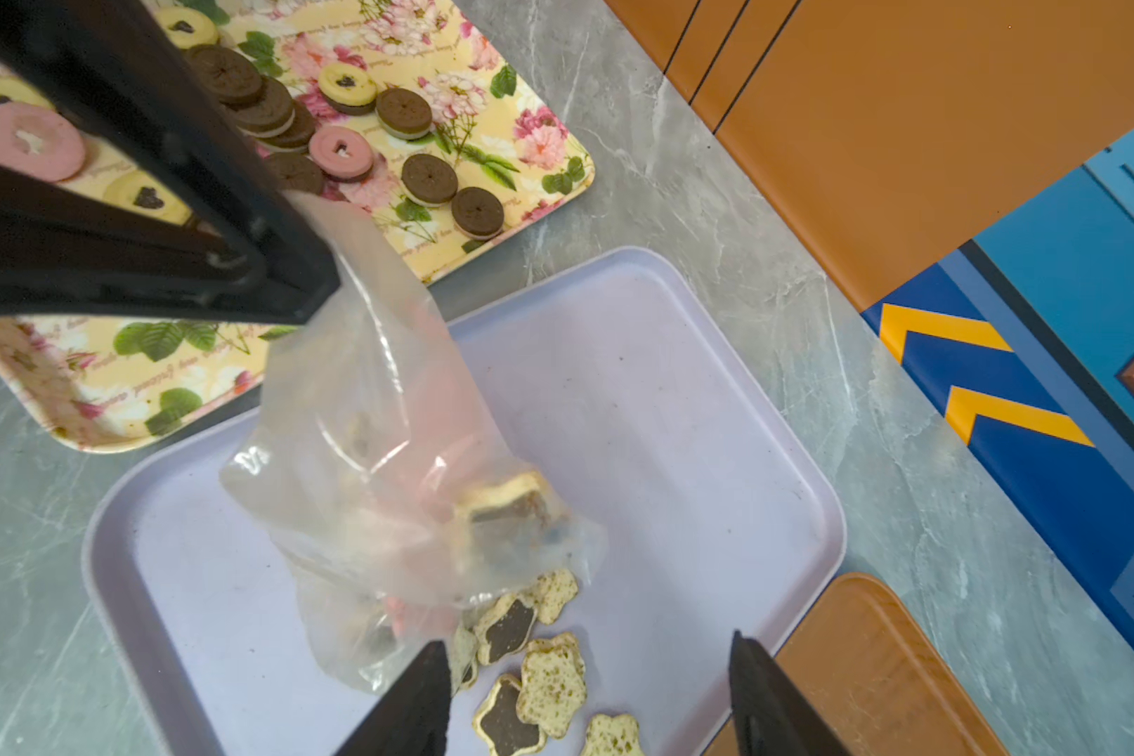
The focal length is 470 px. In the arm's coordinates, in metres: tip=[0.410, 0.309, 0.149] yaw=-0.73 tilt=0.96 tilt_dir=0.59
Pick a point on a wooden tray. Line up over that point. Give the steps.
Wooden tray: at (862, 662)
Going straight down, the gripper lands at: (499, 654)
Gap right in the picture ≈ 0.207 m
Gap up in the picture ≈ -0.003 m
Picture right, in the arm's axes = (cos(yaw), sin(yaw)) = (cos(-0.73), sin(-0.73)) = (0.745, -0.667)
Picture up, in the arm's axes = (-sin(yaw), cos(yaw)) = (0.667, 0.745)
Move = gap right × picture right + gap up × picture up = 0.207 × (0.745, -0.667) + (-0.003) × (0.667, 0.745) = (0.152, -0.140) m
Target = tip + move = (0.410, 0.309) + (0.152, -0.140) = (0.562, 0.169) m
Length of the move = √(0.152² + (-0.140)²) = 0.207 m
Lined up before the move (within 0.02 m)? 0.207 ≥ 0.02, so no
